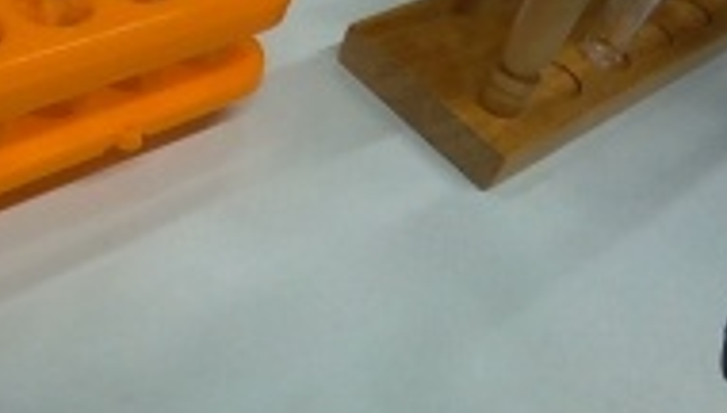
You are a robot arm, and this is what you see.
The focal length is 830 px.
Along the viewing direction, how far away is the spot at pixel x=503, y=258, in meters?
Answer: approx. 0.239 meters
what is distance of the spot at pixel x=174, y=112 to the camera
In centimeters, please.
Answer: approx. 21.2 centimeters
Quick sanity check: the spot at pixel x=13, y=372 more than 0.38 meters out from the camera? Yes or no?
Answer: no
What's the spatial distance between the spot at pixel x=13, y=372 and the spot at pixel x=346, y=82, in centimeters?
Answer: approx. 14.3 centimeters
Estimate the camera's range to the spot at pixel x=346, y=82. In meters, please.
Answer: approx. 0.271 meters
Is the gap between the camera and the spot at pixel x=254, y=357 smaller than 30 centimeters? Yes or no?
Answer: yes
